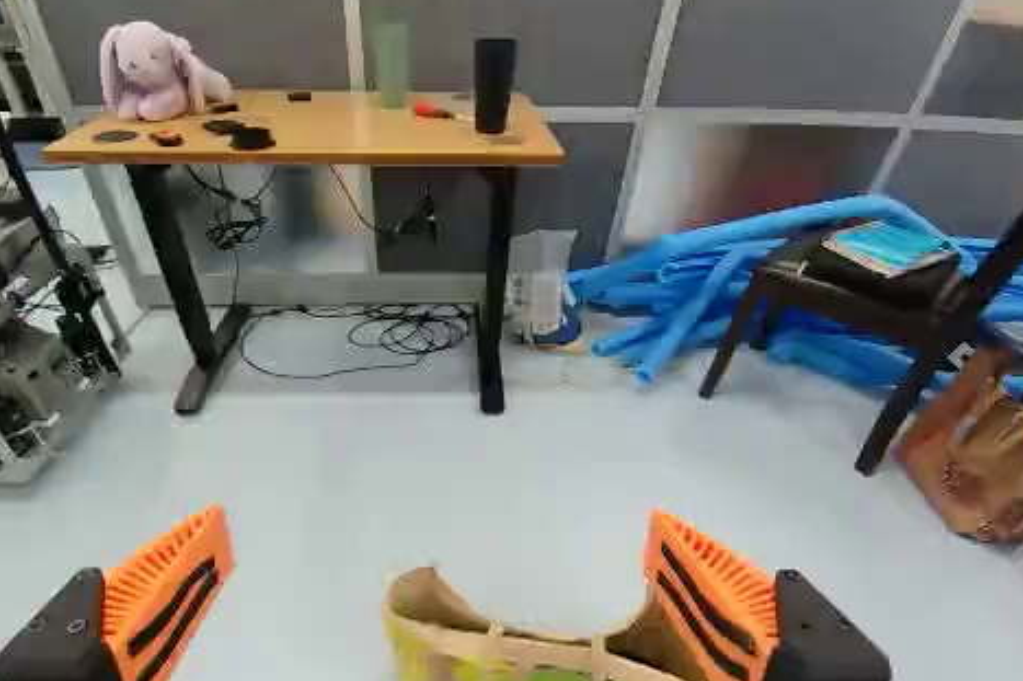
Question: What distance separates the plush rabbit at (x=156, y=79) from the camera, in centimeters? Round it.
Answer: Depth: 113 centimeters.

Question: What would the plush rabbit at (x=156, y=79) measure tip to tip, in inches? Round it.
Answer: Around 10 inches, longest side.

